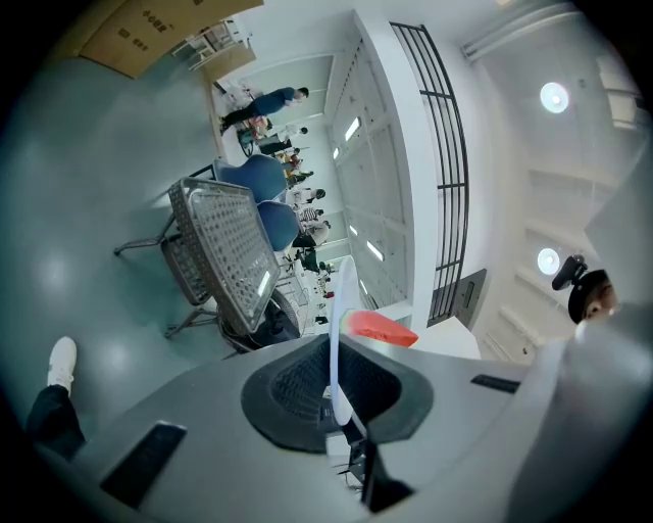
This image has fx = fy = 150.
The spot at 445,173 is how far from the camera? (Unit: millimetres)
1867 millimetres, roughly.
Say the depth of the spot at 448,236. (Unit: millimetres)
2306 millimetres, roughly.
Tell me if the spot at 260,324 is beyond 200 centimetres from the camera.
No
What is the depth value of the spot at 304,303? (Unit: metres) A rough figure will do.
2.46 metres or so.
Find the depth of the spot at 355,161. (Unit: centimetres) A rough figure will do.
It's about 402 centimetres away.
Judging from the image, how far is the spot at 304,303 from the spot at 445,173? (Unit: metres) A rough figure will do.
~3.08 metres
